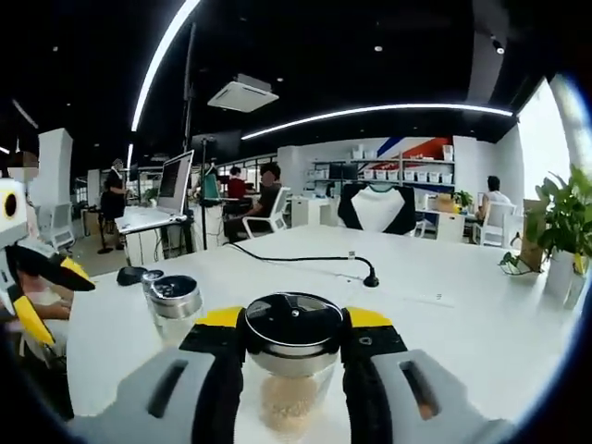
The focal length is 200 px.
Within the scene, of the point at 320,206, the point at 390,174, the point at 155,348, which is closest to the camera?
the point at 155,348

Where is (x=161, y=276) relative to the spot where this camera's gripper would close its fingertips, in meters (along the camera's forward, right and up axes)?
(0.122, -0.221, -0.032)

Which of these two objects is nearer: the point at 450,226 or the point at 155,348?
the point at 155,348

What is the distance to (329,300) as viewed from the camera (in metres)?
0.37

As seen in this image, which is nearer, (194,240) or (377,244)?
(377,244)

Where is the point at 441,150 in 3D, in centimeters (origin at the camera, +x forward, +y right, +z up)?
(357.5, 369.1, 177.0)

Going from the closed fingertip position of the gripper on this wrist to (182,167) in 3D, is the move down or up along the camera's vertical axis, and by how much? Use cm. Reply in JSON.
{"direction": "up", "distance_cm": 26.5}

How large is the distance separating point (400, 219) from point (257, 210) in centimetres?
155.1

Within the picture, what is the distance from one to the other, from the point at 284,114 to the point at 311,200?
2.31 meters

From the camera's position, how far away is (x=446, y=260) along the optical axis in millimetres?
523

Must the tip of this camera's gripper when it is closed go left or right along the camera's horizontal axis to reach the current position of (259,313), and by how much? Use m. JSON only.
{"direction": "left", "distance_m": 0.030}

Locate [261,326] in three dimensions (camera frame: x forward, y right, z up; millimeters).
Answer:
(89, -16, -54)

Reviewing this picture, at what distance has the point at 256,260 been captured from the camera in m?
0.59

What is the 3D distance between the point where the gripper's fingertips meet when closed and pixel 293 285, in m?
0.32

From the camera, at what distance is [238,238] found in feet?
7.28

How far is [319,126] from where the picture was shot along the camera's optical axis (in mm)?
5196

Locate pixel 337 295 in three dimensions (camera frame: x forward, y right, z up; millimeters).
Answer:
(385, 93, -157)

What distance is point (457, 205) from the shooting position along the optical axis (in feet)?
6.49

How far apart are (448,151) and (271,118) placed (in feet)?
14.68

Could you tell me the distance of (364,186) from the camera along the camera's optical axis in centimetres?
114.8

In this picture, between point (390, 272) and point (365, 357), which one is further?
point (390, 272)

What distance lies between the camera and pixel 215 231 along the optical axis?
2.07 m

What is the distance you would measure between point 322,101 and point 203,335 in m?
4.33

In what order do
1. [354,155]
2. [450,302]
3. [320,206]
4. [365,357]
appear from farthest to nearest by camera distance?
[354,155] > [320,206] > [450,302] > [365,357]

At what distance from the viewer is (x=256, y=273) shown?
498mm

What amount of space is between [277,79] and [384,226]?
8.437 feet

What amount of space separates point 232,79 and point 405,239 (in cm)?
301.9
